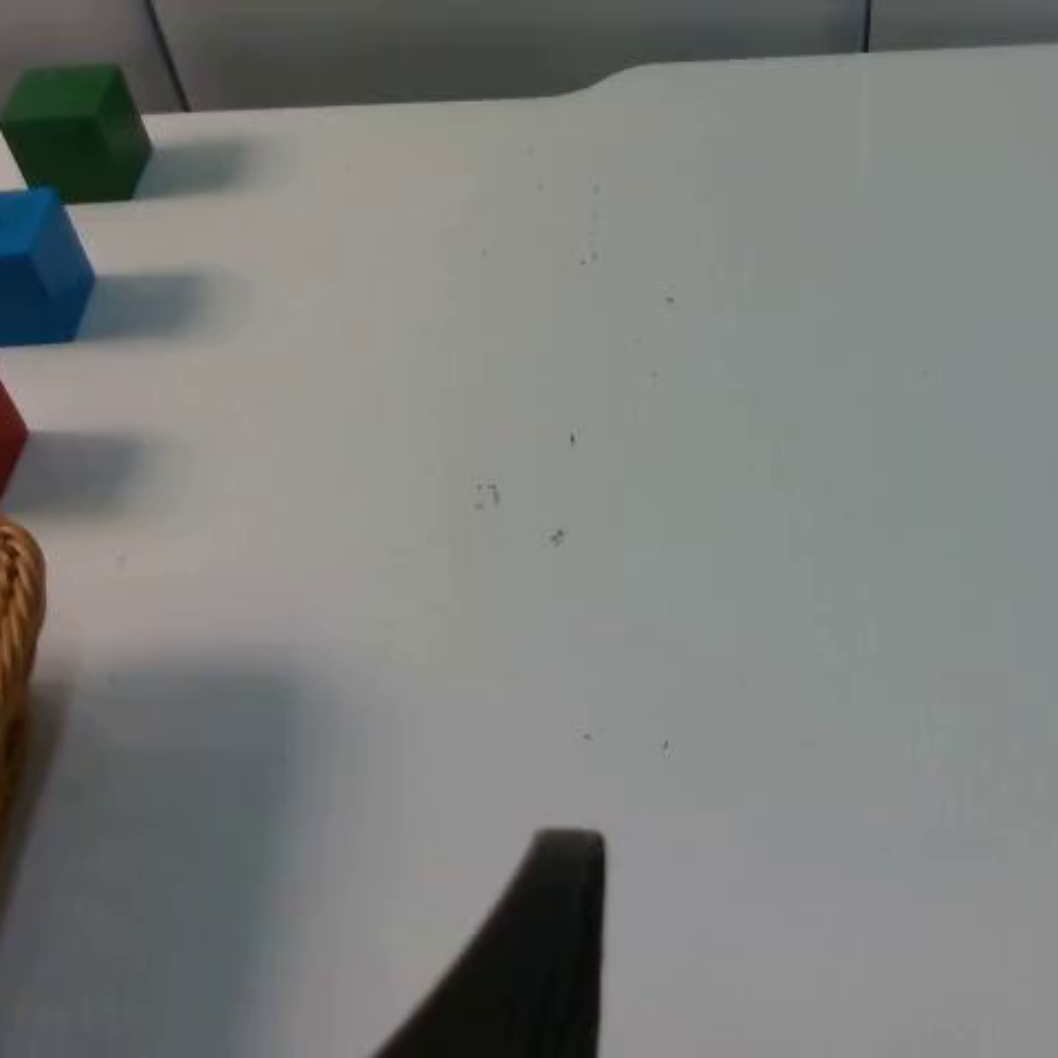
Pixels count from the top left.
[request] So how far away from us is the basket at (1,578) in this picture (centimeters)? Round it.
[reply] 43 cm
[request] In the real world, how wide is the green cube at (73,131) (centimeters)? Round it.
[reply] 7 cm
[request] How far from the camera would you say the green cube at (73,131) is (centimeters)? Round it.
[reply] 66 cm
